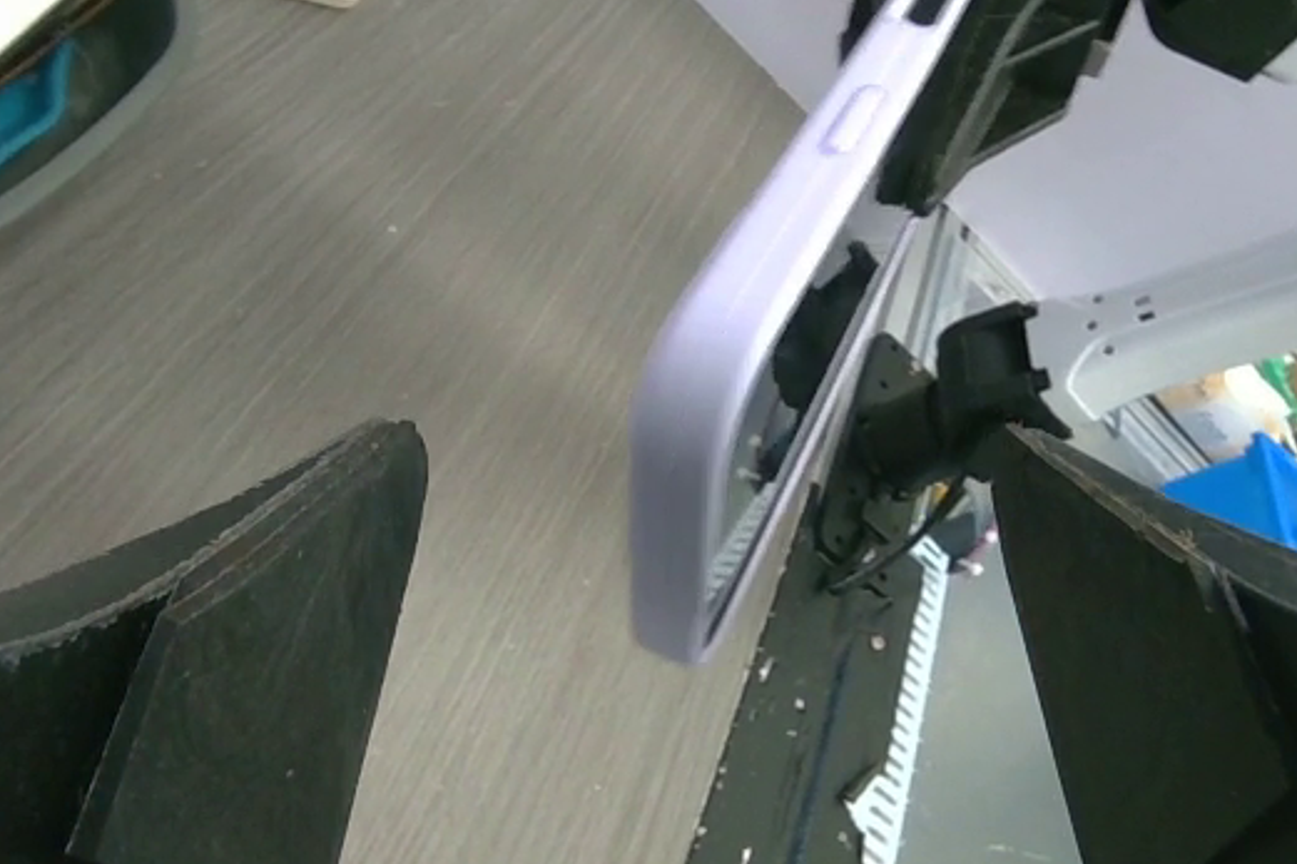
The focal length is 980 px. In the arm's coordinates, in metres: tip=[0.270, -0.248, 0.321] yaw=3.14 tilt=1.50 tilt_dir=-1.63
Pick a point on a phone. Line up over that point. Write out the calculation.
Phone: at (730, 424)
Spot straight below the gripper: (190, 754)
Error right in the picture ≈ -0.021 m (as if seen from straight overhead; perspective puts the point's pixel right of the landing spot)
Error up in the picture ≈ -0.018 m (as if seen from straight overhead; perspective puts the point's pixel above the landing spot)
Picture right, in the arm's axes = (cos(yaw), sin(yaw)) = (cos(3.14), sin(3.14)) = (-1.000, 0.002)
Picture up, in the arm's axes = (-sin(yaw), cos(yaw)) = (-0.002, -1.000)
Move = error right × picture right + error up × picture up = -0.021 × (-1.000, 0.002) + (-0.018) × (-0.002, -1.000) = (0.021, 0.018) m
New position = tip + move = (0.270, -0.248) + (0.021, 0.018) = (0.291, -0.230) m
Distance to move = √(0.021² + 0.018²) = 0.028 m
Lined up to begin with (within 0.02 m)? 0.028 ≥ 0.02, so no
